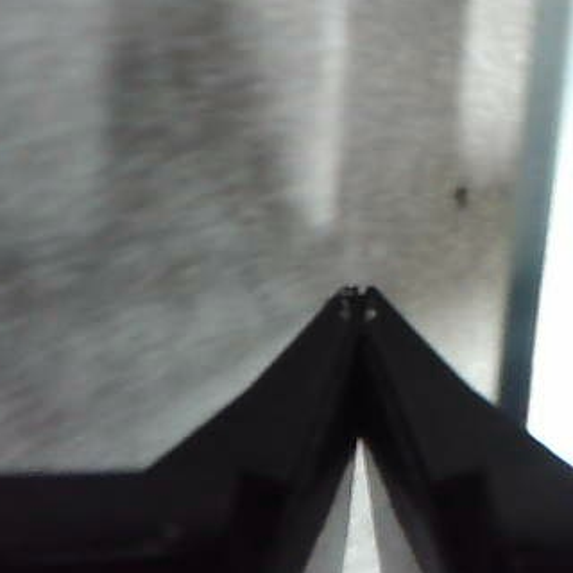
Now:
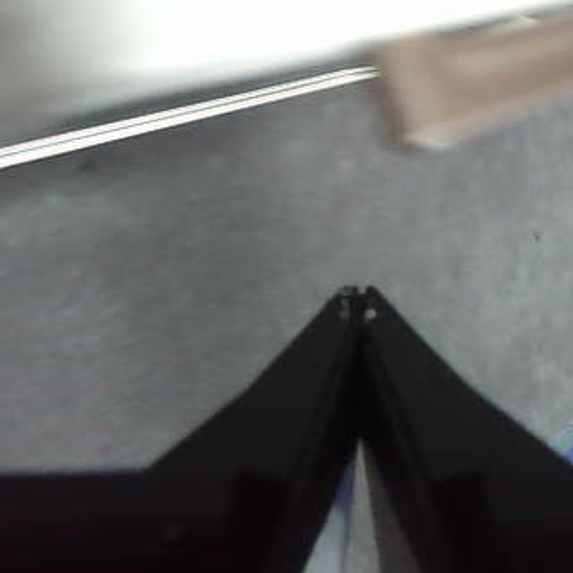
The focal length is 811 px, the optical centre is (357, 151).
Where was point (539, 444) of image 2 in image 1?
on the gripper
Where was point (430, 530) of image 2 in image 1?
on the gripper
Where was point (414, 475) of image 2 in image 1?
on the gripper
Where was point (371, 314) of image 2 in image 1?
on the gripper
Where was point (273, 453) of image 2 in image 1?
on the gripper
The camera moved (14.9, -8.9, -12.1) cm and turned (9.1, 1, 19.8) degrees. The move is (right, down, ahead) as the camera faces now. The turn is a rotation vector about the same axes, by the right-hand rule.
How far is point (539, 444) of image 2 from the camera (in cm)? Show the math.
Match in image 1: it moves with the camera, so can't triangulate
Depth by eye ~ 8.4 cm
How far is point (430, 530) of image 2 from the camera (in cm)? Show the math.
Match in image 1: it moves with the camera, so can't triangulate
Depth by eye ~ 7.3 cm
